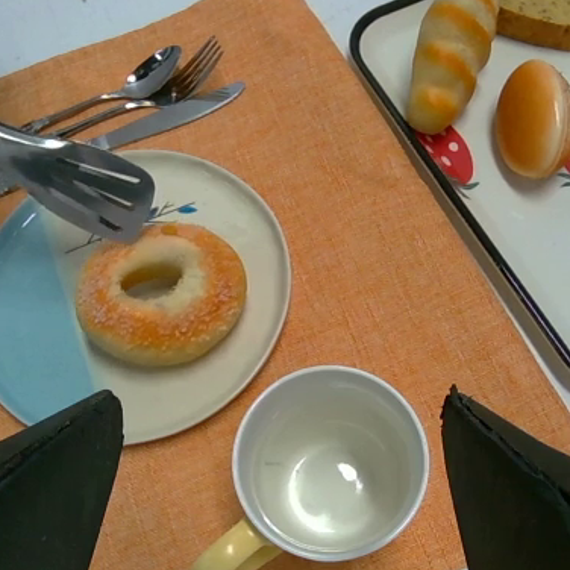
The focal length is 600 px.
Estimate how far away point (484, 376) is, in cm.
34.6
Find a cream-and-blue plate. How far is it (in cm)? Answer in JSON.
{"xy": [18, 317], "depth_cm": 37.9}
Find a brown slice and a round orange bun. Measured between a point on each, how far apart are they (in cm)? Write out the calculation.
Brown slice: at (551, 0), depth ≈ 43.8 cm
Round orange bun: at (535, 117), depth ≈ 38.0 cm
Gap across the image ≈ 11.5 cm
Depth gap = 43.8 − 38.0 = 5.8 cm
Total distance = √(gap across the image² + depth gap²) = √(11.5² + 5.8²) = 12.9 cm
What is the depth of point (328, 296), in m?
0.379
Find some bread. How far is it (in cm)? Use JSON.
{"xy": [159, 291], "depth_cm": 36.4}
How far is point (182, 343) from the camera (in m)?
0.342
